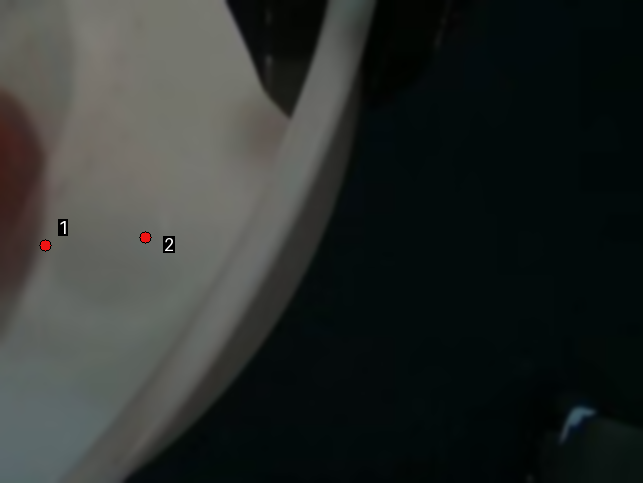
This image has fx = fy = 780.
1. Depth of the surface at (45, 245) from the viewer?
about 12.6 centimetres
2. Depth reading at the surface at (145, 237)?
about 11.9 centimetres
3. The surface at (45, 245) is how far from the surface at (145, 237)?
about 1.9 centimetres
